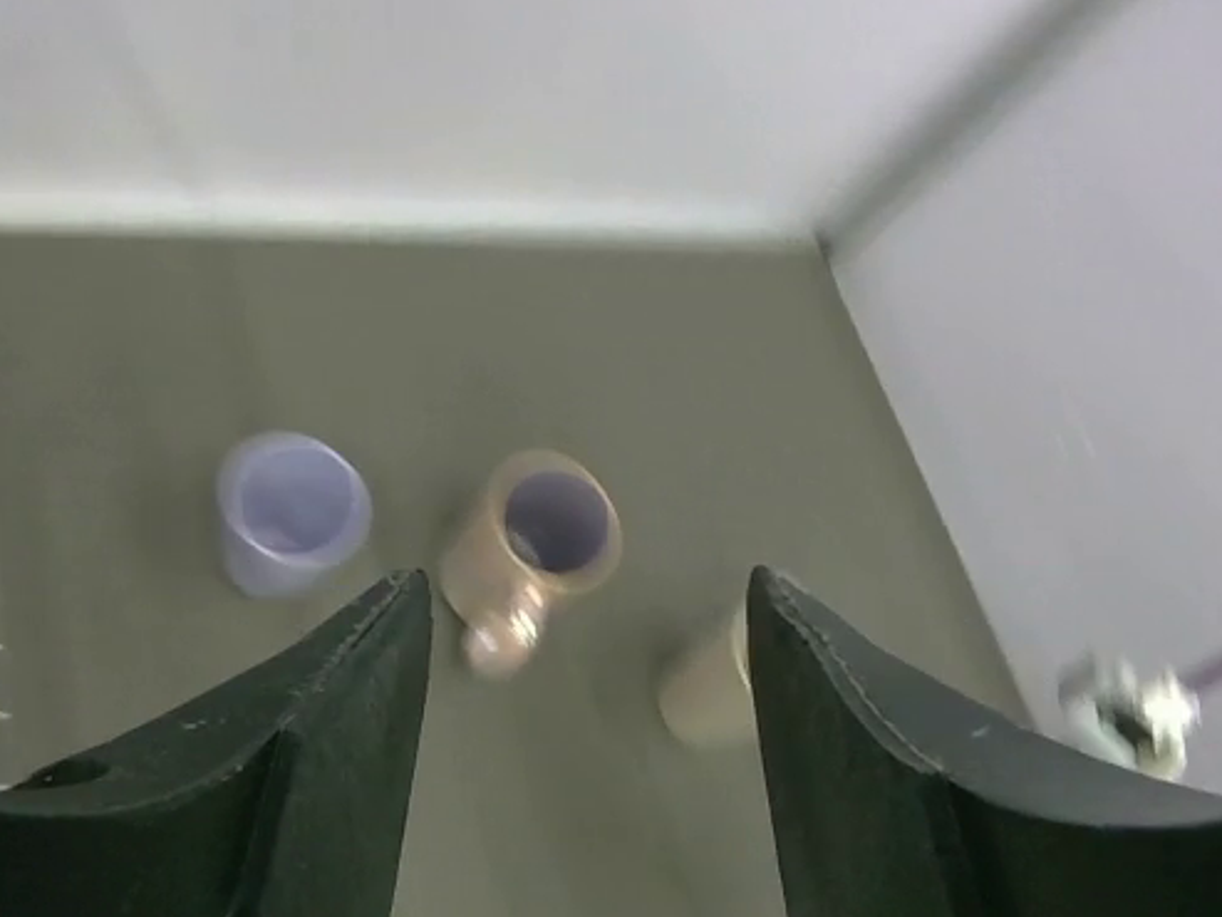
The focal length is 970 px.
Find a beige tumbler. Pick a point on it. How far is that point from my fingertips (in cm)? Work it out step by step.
Where the fingertips would meet: at (586, 592), depth ≈ 14.9 cm
Beige tumbler: at (499, 588), depth ≈ 61.9 cm
Forward = object depth − fingertip depth = 61.9 − 14.9 = 47.0 cm
Right of the fingertips ≈ -5.3 cm
Down from the fingertips ≈ 5.8 cm
Total distance = √(forward² + right² + down²) = √(47.0² + (-5.3)² + 5.8²) = 47.7 cm
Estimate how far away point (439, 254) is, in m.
0.82
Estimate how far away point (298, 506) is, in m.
0.62
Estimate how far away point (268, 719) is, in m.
0.09
